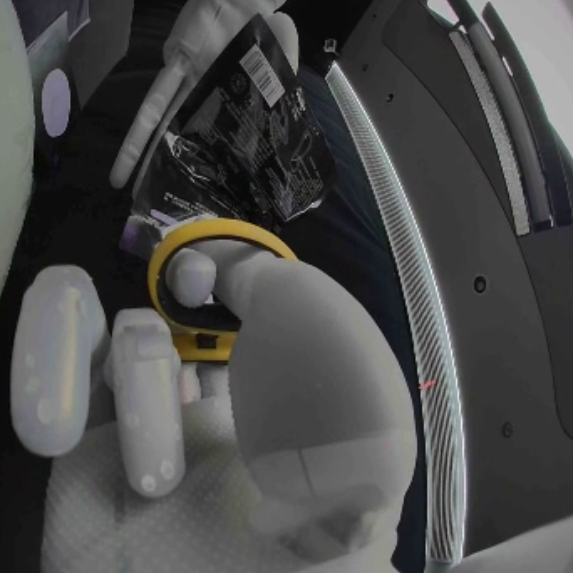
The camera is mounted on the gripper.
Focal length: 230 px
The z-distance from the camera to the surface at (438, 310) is 1.262 meters.
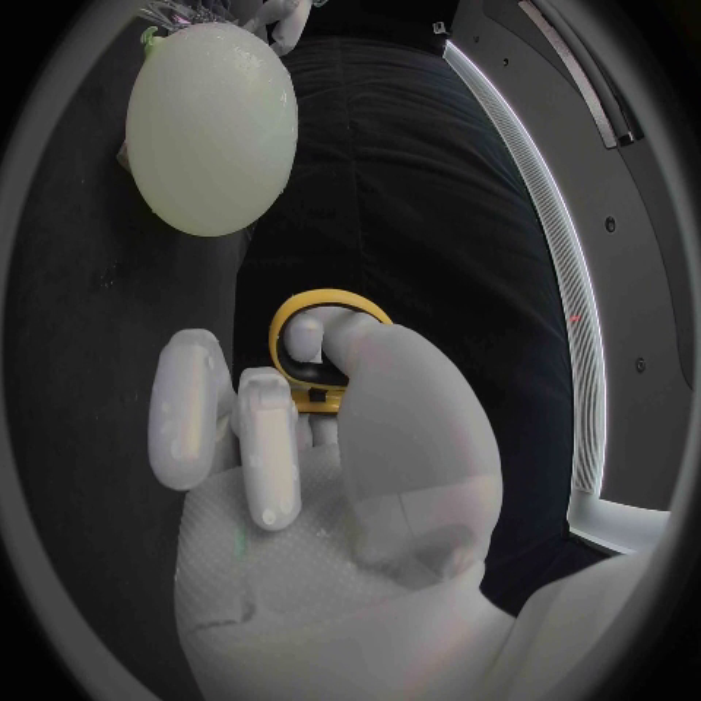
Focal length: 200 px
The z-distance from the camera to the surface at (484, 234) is 0.817 meters.
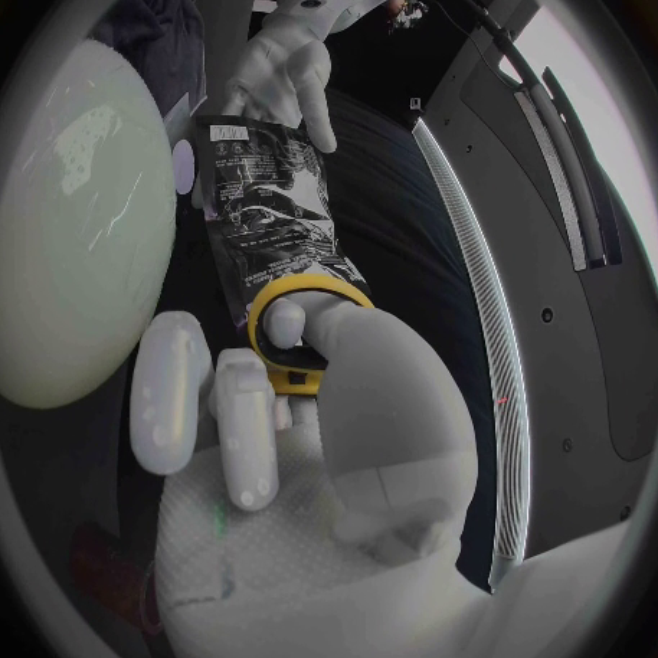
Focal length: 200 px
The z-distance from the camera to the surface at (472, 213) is 1.311 meters.
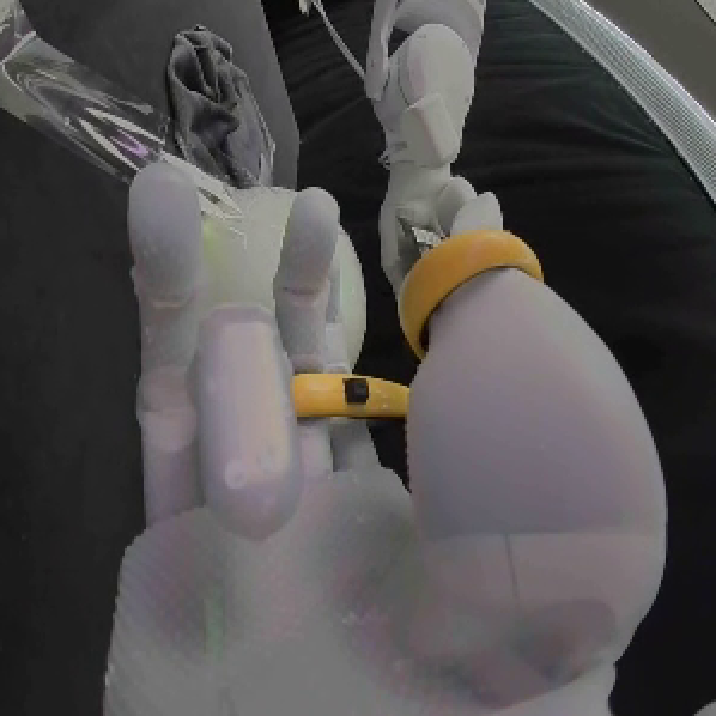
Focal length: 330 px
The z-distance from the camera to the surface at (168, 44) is 0.235 meters.
